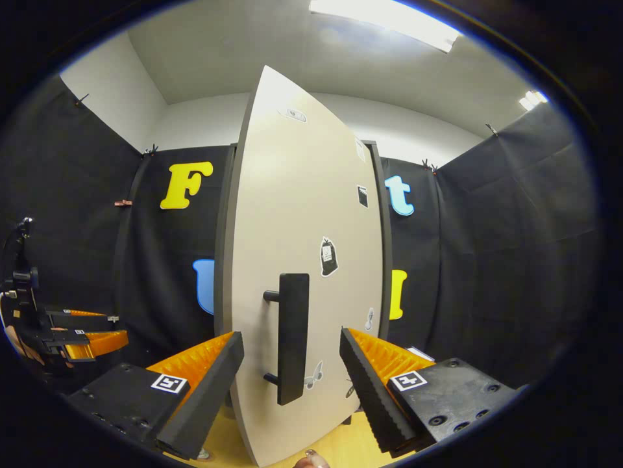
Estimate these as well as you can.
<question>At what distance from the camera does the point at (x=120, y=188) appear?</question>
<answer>64.4 cm</answer>
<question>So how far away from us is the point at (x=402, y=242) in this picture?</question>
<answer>99.4 cm</answer>
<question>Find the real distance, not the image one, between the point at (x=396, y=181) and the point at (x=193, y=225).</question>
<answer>105.9 cm</answer>
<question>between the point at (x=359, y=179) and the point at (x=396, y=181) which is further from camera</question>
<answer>the point at (x=396, y=181)</answer>
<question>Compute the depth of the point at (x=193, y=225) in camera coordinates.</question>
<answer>76.9 cm</answer>
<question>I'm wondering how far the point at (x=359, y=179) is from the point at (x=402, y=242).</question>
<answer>75.1 cm</answer>
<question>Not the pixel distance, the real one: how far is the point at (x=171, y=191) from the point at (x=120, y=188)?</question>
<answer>28.3 cm</answer>
